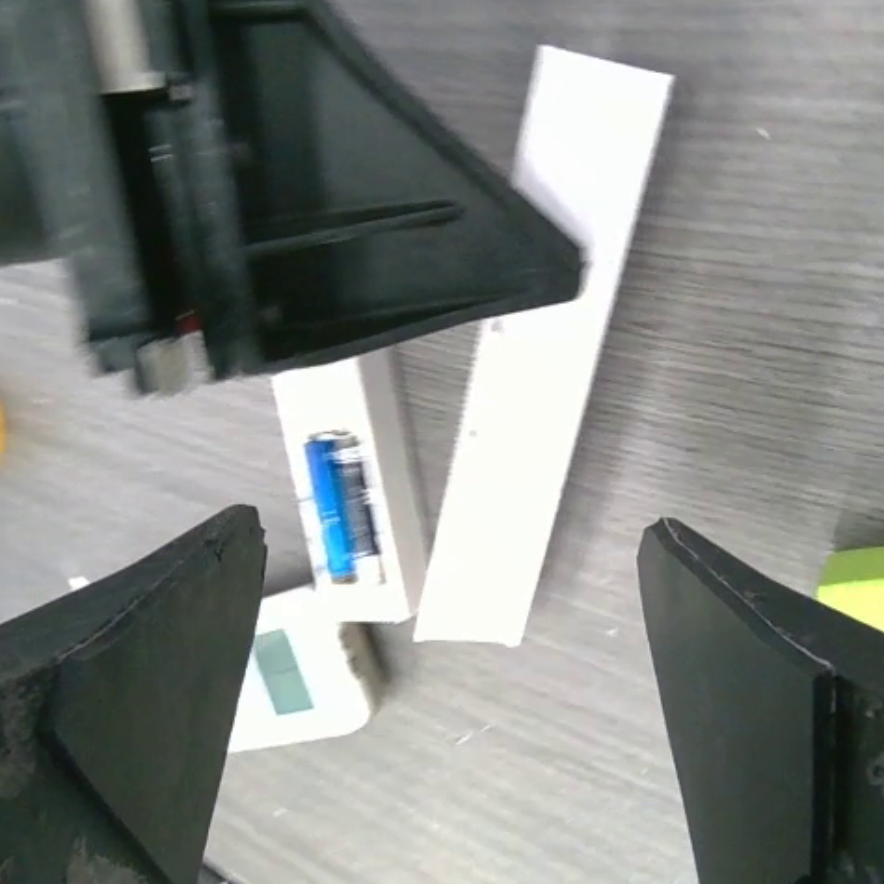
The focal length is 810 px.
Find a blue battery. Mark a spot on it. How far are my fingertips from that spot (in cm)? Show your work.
Where the fingertips would meet: pixel (449, 531), depth ~ 14.9 cm
Blue battery: pixel (321, 447), depth ~ 24.1 cm
Forward = object depth - fingertip depth = 24.1 - 14.9 = 9.2 cm
Right of the fingertips ~ -4.0 cm
Down from the fingertips ~ -1.5 cm
Distance = sqrt(forward**2 + right**2 + down**2) = sqrt(9.2**2 + (-4.0)**2 + (-1.5)**2) = 10.1 cm
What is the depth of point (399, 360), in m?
0.249
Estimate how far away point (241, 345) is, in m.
0.146
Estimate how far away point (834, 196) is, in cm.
18.4
